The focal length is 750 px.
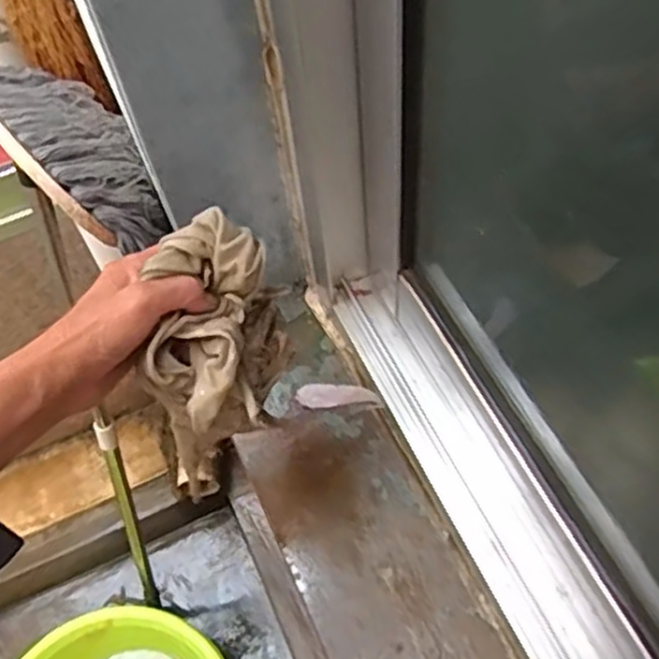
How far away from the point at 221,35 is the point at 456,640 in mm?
431

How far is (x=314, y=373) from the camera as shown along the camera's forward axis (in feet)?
2.123

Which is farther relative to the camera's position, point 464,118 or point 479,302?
point 479,302

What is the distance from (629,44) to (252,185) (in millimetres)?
296

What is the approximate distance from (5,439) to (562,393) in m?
0.444

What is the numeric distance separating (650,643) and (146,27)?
0.497 m

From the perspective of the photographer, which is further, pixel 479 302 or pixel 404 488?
pixel 479 302

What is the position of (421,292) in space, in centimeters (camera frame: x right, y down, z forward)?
(6.9, -2.8, 56.2)

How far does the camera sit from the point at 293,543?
58.6 cm

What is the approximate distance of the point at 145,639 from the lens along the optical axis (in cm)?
127.0

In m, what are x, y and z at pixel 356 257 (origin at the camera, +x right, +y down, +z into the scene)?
(0.023, -0.061, 0.634)

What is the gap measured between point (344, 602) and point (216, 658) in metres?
0.815

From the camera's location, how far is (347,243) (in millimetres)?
615

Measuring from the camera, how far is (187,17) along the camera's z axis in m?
0.439

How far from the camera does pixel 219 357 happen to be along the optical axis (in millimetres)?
448

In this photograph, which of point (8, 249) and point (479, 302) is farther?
point (8, 249)

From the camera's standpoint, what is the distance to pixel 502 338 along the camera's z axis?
652 millimetres

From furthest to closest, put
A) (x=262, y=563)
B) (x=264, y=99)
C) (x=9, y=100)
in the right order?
(x=262, y=563) → (x=9, y=100) → (x=264, y=99)

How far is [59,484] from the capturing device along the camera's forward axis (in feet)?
4.543

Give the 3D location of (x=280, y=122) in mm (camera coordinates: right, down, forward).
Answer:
(-34, -143, 517)

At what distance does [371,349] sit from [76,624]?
36.24 inches

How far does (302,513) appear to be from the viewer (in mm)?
596

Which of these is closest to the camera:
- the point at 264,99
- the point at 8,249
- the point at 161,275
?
the point at 161,275
